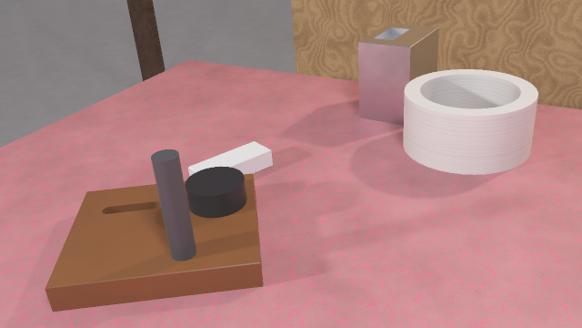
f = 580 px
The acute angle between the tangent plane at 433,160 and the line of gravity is 0 degrees.
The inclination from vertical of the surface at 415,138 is 0 degrees.
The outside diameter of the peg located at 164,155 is 1.5 centimeters.
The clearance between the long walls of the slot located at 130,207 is 0.9 centimeters.
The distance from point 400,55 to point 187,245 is 26.1 centimeters.
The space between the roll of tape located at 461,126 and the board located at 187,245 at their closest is 13.0 centimeters.
